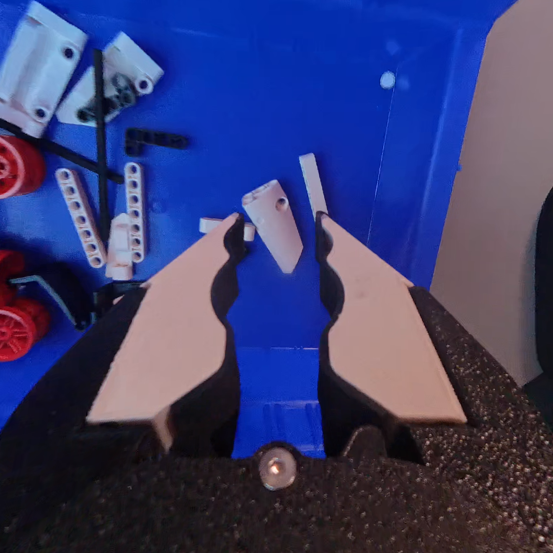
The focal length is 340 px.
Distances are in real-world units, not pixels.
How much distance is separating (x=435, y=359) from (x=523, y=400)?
17 mm

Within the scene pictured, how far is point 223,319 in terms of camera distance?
8.6 centimetres

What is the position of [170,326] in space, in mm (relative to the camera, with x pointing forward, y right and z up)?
(84, -26, -12)

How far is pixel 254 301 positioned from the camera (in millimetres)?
222

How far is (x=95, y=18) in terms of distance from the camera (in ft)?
0.530

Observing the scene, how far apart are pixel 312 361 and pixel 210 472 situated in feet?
0.588

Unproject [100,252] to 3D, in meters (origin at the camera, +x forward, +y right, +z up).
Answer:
(0.193, -0.099, 0.015)

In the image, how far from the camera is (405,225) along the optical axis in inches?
7.07

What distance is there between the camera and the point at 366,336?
0.265 ft

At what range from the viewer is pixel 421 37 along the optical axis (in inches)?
5.93

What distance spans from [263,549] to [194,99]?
192 mm

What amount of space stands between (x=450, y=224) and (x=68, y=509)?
23.7 cm

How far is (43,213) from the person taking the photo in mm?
190

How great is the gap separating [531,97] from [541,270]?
0.118 metres

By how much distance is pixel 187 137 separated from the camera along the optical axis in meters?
0.185

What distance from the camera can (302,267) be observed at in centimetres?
21.8

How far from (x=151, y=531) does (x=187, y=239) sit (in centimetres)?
17.0

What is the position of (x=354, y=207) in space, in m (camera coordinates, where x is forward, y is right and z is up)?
(0.208, 0.049, 0.044)
